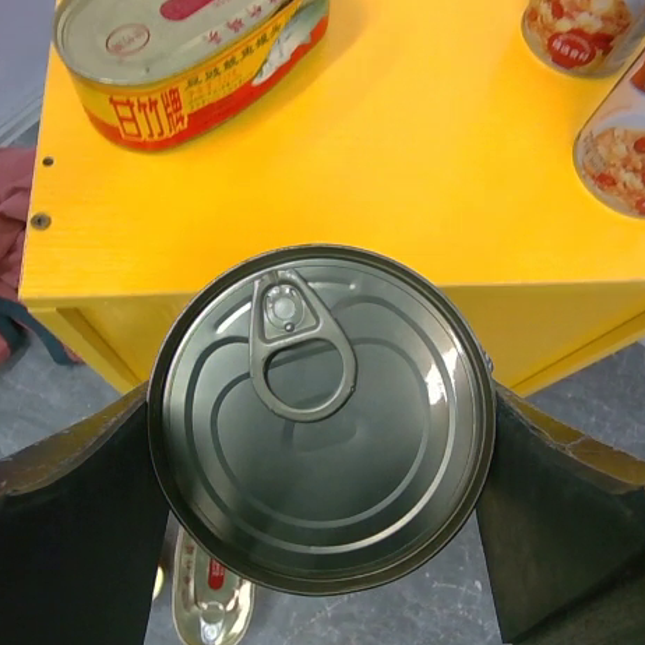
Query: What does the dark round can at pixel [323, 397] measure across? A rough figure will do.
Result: 3 in
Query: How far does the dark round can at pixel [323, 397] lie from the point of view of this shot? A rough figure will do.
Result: 5 in
